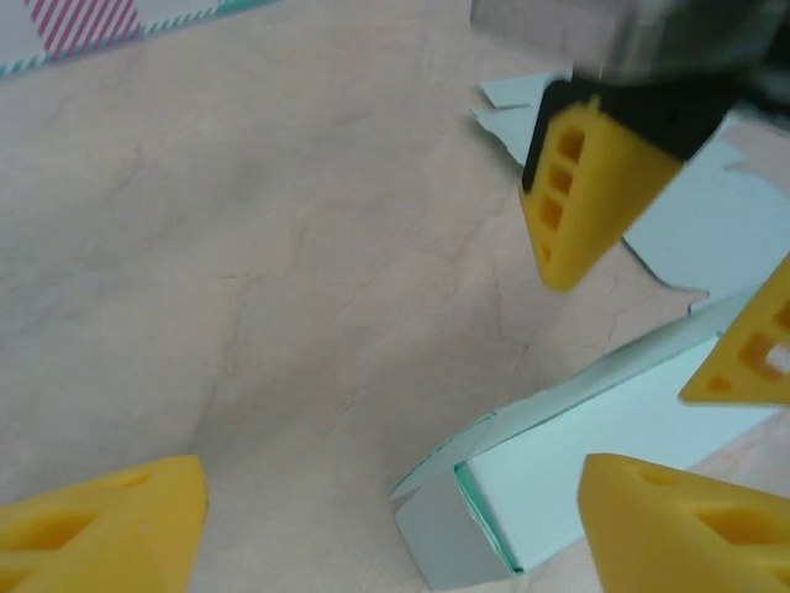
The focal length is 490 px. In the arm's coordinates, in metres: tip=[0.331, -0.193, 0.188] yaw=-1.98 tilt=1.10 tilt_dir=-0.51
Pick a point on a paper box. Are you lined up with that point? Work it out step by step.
Paper box: at (486, 512)
Spot straight below the gripper: (327, 582)
Offset right in the picture ~ 0.045 m
Offset up in the picture ~ 0.011 m
Picture right, in the arm's axes = (cos(yaw), sin(yaw)) = (cos(-1.98), sin(-1.98)) = (-0.398, -0.917)
Picture up, in the arm's axes = (-sin(yaw), cos(yaw)) = (0.917, -0.398)
Move = offset right * picture right + offset up * picture up = 0.045 * (-0.398, -0.917) + 0.011 * (0.917, -0.398) = (-0.008, -0.046) m
Goal = tip + move = (0.331, -0.193) + (-0.008, -0.046) = (0.323, -0.239) m
Length of the move = sqrt((-0.008)**2 + (-0.046)**2) = 0.047 m
Lined up (within 0.02 m)? 0.047 >= 0.02, so no
